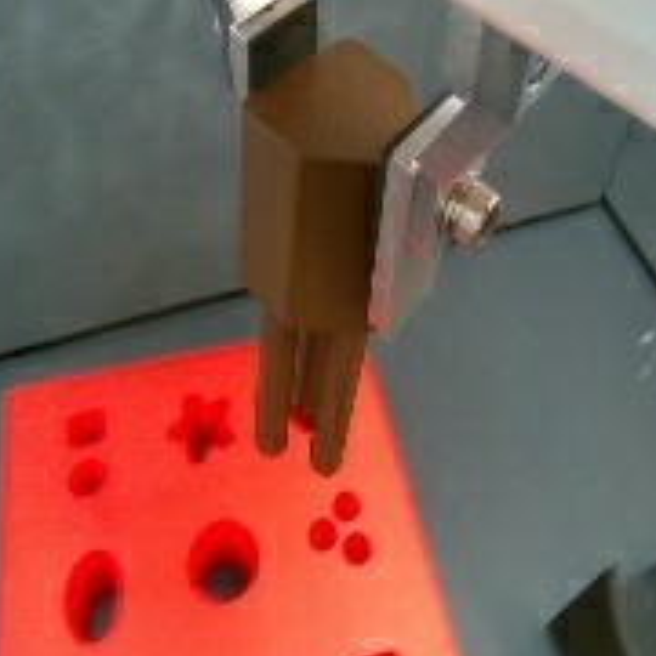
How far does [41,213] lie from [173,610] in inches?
9.30

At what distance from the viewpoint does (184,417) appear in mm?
344

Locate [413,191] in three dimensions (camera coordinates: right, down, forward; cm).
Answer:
(1.6, -1.9, 11.1)

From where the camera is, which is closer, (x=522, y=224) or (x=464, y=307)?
(x=464, y=307)

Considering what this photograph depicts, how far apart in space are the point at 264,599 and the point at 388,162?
9.07 inches

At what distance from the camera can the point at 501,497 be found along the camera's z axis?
40.4cm

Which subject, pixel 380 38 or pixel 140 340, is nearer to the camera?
pixel 140 340

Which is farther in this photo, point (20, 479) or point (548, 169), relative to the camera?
point (548, 169)

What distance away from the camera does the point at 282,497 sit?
1.070 ft

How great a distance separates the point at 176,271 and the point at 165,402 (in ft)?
0.367

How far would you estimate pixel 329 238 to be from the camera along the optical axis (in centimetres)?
13.2

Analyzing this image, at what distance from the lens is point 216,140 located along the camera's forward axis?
43.2 cm

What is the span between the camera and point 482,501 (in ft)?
1.313

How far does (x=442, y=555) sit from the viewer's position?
0.377 m

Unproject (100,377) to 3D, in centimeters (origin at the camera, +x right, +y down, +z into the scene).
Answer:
(-14.2, 2.3, 34.7)

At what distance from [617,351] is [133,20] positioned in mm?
427

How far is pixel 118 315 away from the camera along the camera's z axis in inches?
16.58

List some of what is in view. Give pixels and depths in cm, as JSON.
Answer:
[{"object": "red block", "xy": [205, 610], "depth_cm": 29.0}]
